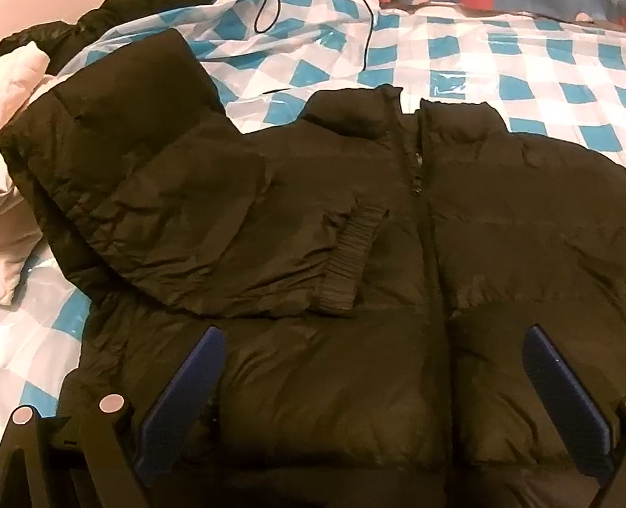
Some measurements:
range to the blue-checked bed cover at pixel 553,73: 0.450 m
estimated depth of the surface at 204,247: 0.250 m
